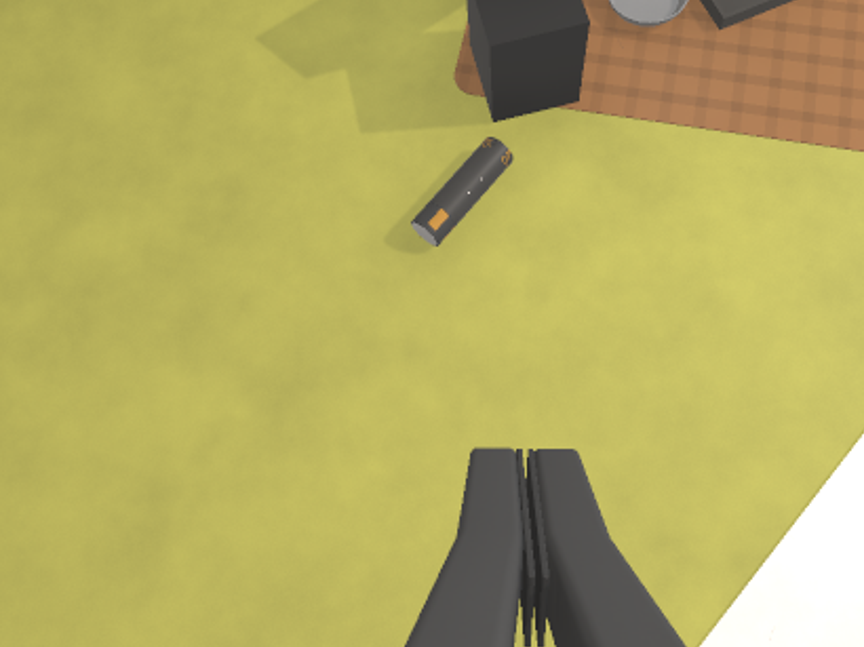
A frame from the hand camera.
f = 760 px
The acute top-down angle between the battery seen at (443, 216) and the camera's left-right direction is 50 degrees.
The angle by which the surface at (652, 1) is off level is 0 degrees.
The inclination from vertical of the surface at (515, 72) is 0 degrees.
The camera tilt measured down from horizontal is 71 degrees.
